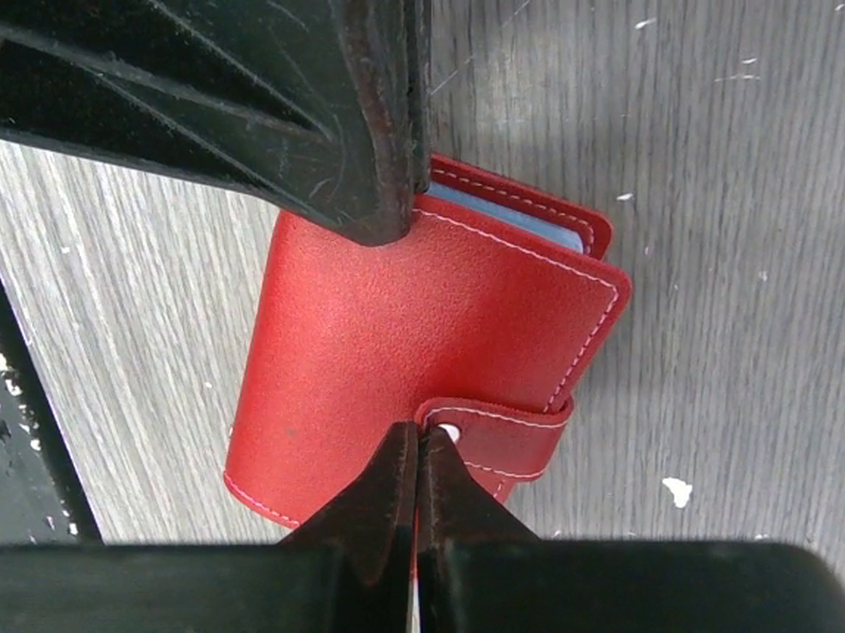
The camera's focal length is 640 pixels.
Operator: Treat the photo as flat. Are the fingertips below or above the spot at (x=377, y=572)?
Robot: In the photo, the fingertips are above the spot at (x=377, y=572).
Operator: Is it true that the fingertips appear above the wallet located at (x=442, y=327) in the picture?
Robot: No.
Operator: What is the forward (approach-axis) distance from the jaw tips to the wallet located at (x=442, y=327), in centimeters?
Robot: Something like 1.3 centimeters.
